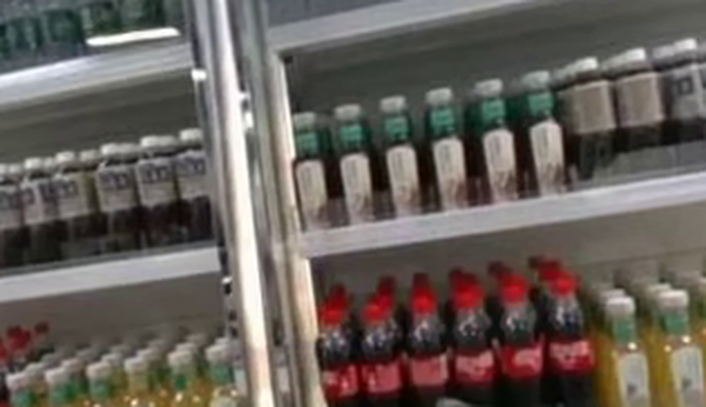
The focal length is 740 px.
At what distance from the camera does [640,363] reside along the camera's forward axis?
3.637ft

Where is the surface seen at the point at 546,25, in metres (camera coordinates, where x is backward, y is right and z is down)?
(-1.408, 0.343, -0.317)

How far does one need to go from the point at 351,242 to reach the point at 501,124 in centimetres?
29.4

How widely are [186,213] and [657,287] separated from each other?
0.755 m

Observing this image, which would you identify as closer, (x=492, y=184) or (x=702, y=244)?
(x=492, y=184)

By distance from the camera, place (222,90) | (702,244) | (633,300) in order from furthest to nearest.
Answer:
(702,244), (633,300), (222,90)

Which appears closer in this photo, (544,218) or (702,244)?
(544,218)

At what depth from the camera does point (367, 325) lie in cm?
116.0

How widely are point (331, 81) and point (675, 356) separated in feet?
2.521

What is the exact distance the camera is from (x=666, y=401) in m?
1.105

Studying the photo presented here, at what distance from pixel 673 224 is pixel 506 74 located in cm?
42.0

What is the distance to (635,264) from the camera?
143.1 centimetres

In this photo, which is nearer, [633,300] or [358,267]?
[633,300]

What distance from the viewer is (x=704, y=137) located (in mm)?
1163

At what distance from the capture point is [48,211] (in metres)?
1.231

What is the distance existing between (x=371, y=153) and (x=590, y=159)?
332 millimetres

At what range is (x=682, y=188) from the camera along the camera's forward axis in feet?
3.680

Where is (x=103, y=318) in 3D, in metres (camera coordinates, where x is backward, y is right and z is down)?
(-1.503, -0.525, 0.242)

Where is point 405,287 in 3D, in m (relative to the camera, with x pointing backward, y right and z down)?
(-1.459, 0.099, 0.165)

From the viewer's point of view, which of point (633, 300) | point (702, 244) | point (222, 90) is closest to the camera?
point (222, 90)

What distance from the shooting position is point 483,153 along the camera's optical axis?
1180 mm

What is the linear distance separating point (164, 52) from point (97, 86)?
5.12 inches

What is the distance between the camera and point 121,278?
1167mm
